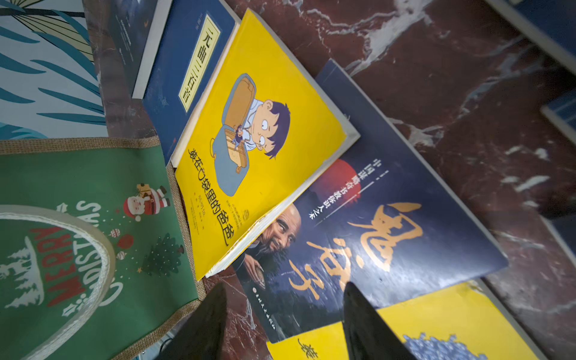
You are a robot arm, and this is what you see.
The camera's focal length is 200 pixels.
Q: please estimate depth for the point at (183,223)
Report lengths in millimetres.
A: 307mm
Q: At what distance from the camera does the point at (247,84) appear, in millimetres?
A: 177mm
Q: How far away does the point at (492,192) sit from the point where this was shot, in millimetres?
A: 115mm
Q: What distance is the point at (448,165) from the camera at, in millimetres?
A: 124mm
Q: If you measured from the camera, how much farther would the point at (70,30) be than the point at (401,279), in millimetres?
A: 308mm
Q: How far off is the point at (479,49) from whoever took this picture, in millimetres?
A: 108mm
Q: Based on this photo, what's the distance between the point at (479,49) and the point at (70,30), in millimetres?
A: 698mm
